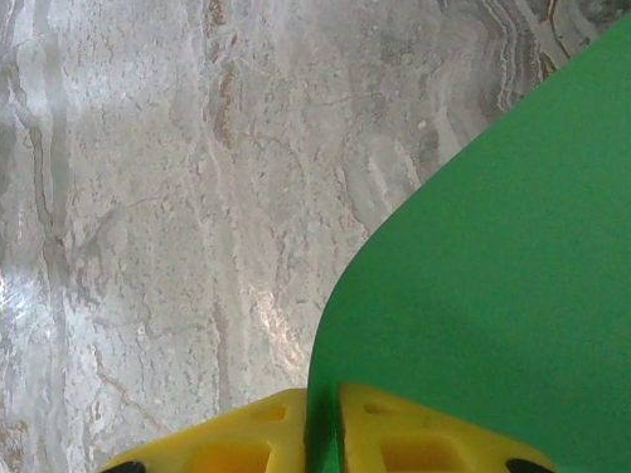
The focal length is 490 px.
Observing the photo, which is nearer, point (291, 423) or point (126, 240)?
point (291, 423)

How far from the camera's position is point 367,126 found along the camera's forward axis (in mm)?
161

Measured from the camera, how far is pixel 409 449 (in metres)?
0.072

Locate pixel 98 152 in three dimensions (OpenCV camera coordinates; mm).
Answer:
(-96, -37, 218)

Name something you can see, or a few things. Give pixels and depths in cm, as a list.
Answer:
- table (106, 174): 21.3 cm
- paper (545, 237): 9.9 cm

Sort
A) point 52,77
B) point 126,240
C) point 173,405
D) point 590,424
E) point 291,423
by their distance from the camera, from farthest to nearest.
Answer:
point 52,77 > point 126,240 > point 173,405 > point 590,424 > point 291,423

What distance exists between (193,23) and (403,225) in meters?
0.149

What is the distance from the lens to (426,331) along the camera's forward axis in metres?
0.106

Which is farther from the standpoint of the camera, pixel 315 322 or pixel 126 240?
pixel 126 240

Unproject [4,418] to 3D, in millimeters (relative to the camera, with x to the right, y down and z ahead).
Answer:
(-135, 79, 215)

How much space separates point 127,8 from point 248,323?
0.163 metres

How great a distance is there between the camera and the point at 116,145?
21.4 centimetres

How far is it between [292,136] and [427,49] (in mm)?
53

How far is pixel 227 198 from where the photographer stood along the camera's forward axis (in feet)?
0.595

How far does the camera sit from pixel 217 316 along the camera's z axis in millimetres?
174

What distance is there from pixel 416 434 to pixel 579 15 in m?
0.128

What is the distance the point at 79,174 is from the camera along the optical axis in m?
0.221

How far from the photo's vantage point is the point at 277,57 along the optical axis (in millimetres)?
182
